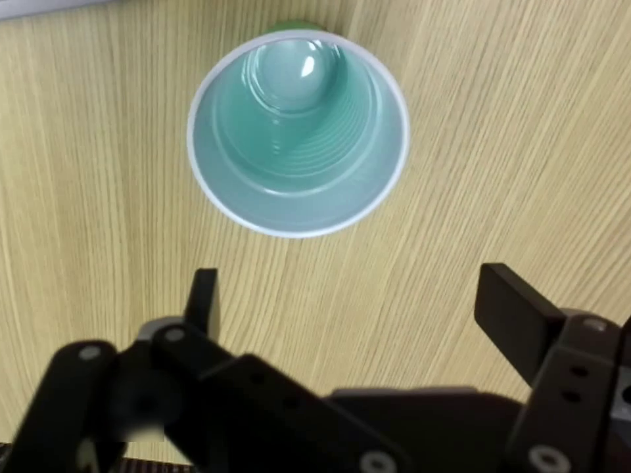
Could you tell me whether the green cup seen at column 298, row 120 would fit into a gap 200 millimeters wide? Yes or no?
yes
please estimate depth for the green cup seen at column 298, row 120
309 millimeters
